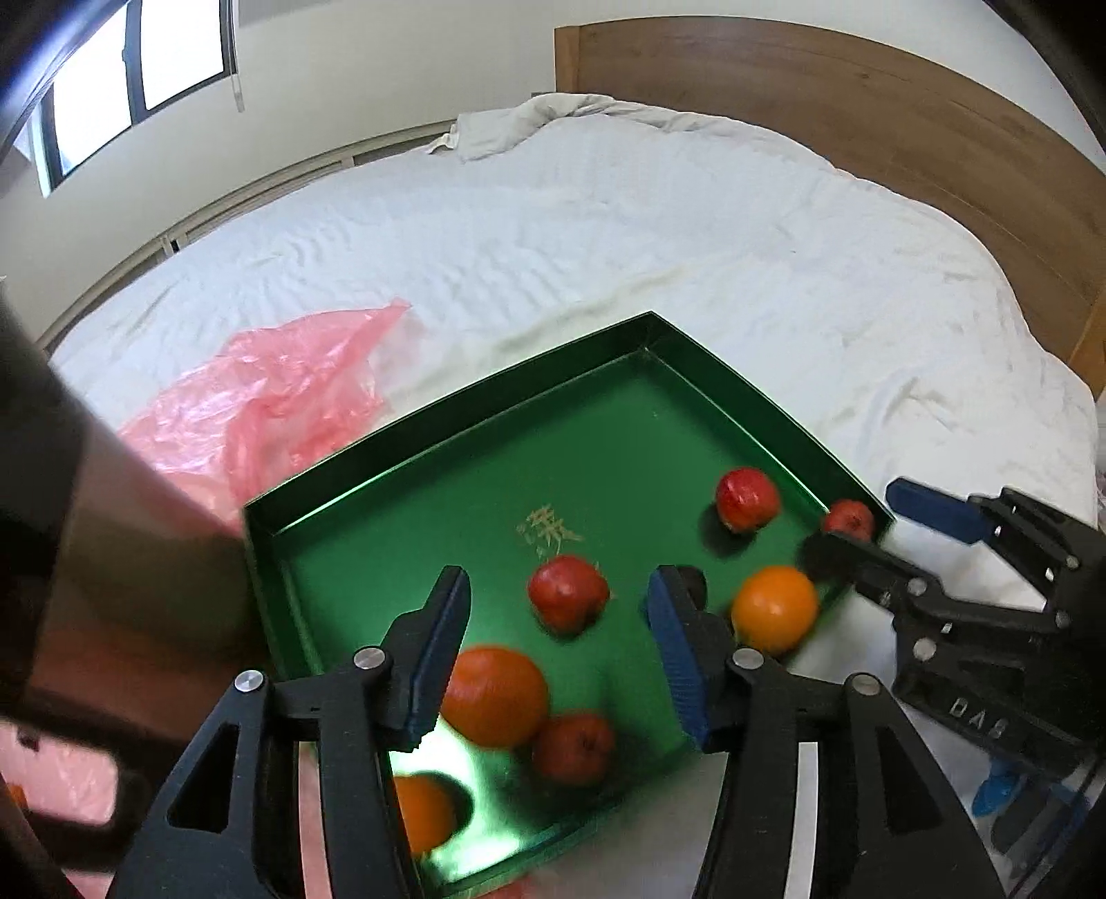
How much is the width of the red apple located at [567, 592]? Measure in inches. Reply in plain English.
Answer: The red apple located at [567, 592] measures 1.3 inches across.
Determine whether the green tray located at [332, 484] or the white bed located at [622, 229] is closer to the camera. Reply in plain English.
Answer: Between the white bed located at [622, 229] and the green tray located at [332, 484], the nearer to the camera turns out to be the green tray.
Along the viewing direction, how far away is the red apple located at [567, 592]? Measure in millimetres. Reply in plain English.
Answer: From the viewpoint of this photo, the red apple located at [567, 592] is 171 millimetres away.
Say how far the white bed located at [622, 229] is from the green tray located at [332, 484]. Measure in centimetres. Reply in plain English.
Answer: The segment joining the white bed located at [622, 229] and the green tray located at [332, 484] has a length of 42.2 centimetres.
